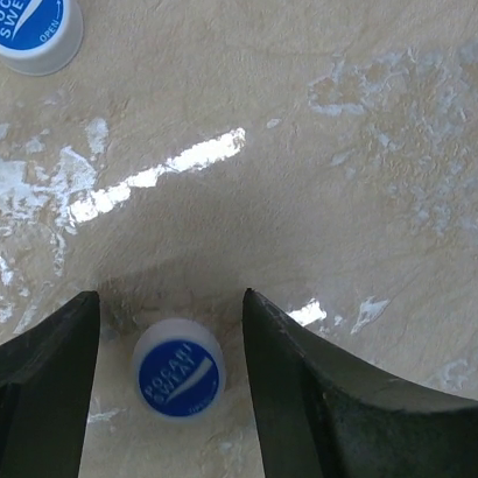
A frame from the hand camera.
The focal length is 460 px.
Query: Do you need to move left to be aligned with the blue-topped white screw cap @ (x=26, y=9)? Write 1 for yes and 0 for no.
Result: 1
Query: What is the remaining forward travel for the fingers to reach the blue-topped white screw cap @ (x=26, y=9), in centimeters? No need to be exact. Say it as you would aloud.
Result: Six centimetres.
